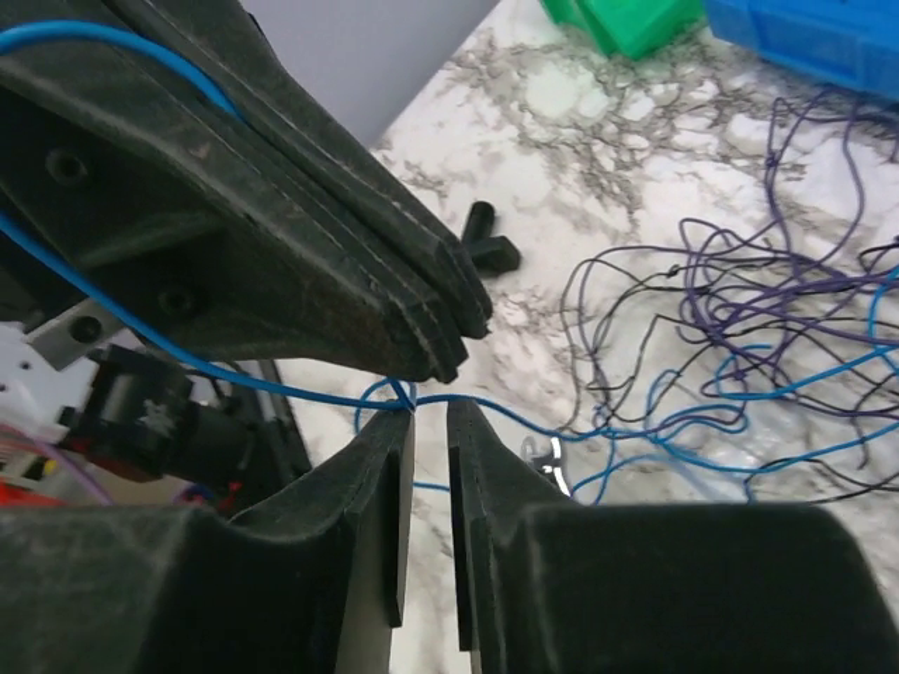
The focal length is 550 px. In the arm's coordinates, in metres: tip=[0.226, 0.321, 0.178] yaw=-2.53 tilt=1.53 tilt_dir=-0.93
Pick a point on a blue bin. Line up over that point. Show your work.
Blue bin: at (837, 41)
Spot straight below the gripper: (430, 412)
Gap right in the image ≈ 0.160 m
Gap up in the image ≈ 0.195 m
Image right, in the arm's axes = (cos(yaw), sin(yaw)) = (cos(-2.53), sin(-2.53)) = (-0.819, -0.574)
Image up, in the arm's axes = (-sin(yaw), cos(yaw)) = (0.574, -0.819)
Move = gap right · image right + gap up · image up = 0.160 · (-0.819, -0.574) + 0.195 · (0.574, -0.819) = (-0.019, -0.252) m
Target = tip + move = (0.226, 0.321) + (-0.019, -0.252) = (0.207, 0.069) m
Distance to move = √((-0.019)² + (-0.252)²) = 0.253 m
Lined up to begin with (within 0.02 m)? 0.253 ≥ 0.02, so no
